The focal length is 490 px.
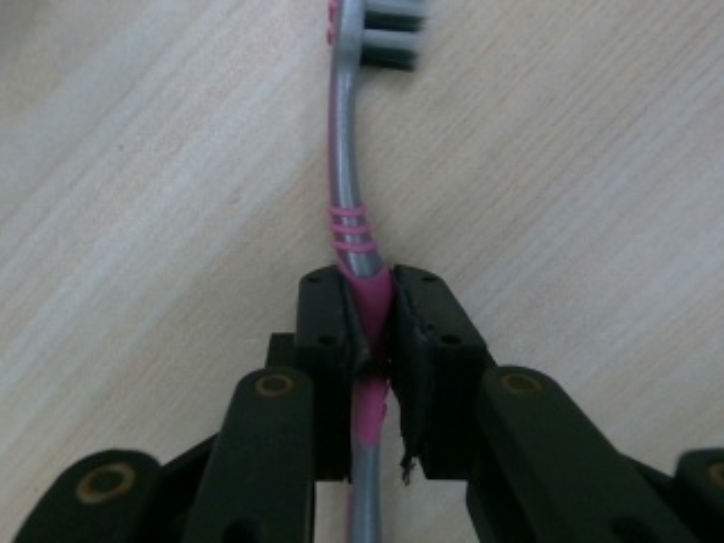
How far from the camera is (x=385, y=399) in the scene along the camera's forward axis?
9.4cm

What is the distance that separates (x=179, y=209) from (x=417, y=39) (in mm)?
61

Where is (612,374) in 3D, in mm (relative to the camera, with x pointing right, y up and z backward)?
(58, -24, -118)

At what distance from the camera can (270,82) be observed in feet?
0.326

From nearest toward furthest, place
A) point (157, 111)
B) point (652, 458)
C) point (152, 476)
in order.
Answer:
point (152, 476)
point (157, 111)
point (652, 458)

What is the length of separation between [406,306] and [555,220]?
4.7 cm

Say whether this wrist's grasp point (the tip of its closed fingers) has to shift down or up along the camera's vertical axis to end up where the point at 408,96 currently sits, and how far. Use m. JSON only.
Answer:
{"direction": "up", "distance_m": 0.044}

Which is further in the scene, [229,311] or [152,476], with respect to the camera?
[229,311]

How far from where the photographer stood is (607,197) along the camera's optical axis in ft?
0.357

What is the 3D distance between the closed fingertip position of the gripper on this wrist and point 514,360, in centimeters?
3.6

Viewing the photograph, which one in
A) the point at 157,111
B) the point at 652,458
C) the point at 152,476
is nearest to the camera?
the point at 152,476

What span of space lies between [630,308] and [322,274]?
7.1 cm

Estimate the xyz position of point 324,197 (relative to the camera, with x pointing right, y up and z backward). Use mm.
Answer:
(-8, 16, -105)

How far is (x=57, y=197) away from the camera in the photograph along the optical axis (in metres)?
0.101

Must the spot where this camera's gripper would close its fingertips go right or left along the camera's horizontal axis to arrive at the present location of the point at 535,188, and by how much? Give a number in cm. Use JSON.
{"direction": "right", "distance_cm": 3.5}

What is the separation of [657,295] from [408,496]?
0.074 metres

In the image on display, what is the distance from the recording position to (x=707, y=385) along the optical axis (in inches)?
4.71

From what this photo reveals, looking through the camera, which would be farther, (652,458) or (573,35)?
(652,458)

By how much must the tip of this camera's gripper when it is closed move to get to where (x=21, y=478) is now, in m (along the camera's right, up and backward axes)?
(-0.085, -0.043, 0.000)

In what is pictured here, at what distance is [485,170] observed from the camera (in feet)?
0.348

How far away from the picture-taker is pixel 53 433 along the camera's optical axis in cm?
11.2

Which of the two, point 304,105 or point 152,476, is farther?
point 304,105

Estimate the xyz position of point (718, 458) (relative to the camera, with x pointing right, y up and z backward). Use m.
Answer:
(0.041, -0.022, -0.060)

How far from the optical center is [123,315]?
0.108 metres

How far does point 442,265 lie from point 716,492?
0.063 meters

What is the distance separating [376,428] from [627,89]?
0.086m

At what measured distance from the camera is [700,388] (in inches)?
4.71
